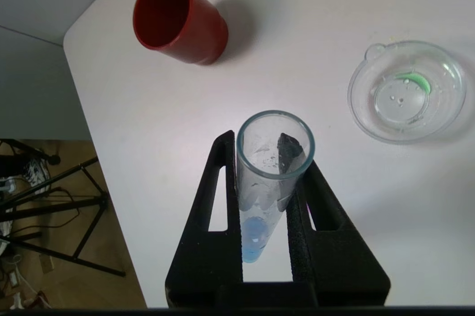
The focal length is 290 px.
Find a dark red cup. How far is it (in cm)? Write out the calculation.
Position in the image: (195, 40)
Endpoints: (133, 28), (227, 28)
Size in the image = 227 − 133 = 94 px
Real size ≈ 11.0 cm
Depth = focal length × real size ÷ size in the image = 290 × 11.0 ÷ 94 = 33.9 cm
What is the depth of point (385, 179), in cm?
29.1
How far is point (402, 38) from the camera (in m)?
0.29
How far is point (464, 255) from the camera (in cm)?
26.0
